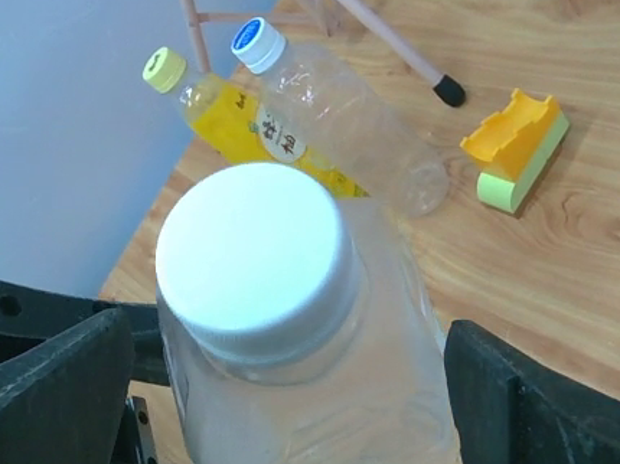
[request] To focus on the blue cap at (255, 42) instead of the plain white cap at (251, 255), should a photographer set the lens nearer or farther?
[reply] farther
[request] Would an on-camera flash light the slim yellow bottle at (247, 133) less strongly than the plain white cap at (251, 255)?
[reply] yes
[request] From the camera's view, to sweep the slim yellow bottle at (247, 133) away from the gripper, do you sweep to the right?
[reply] no
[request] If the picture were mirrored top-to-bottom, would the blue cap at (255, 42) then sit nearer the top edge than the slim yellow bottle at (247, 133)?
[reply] no
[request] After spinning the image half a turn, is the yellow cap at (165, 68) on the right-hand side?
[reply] yes
